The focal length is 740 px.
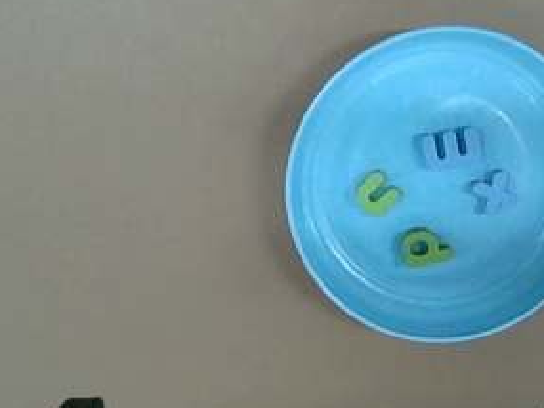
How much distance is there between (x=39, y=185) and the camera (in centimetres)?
48.2

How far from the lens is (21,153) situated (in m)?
0.48

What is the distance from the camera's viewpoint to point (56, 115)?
472 mm

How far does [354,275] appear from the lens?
0.48 meters

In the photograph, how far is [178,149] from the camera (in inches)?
18.69

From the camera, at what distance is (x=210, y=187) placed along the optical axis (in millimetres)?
479

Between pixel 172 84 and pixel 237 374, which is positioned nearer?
pixel 172 84

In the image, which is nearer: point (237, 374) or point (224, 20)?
point (224, 20)

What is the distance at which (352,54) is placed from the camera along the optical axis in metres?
0.46

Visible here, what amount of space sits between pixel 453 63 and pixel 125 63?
0.20 m

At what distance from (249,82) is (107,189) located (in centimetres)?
11.1

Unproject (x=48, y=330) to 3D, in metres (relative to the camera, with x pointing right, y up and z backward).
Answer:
(-0.142, -0.081, -0.503)

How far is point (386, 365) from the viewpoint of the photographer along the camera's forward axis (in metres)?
0.50

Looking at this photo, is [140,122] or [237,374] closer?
[140,122]

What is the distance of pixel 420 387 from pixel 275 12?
0.27 metres

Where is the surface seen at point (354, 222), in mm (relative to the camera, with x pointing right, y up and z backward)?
(54, -11, -475)

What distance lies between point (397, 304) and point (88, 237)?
0.662ft

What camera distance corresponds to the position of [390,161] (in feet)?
1.53

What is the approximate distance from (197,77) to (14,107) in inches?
4.43

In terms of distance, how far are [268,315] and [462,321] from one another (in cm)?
12.8

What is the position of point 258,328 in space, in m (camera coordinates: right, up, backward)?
(-0.007, -0.082, -0.500)
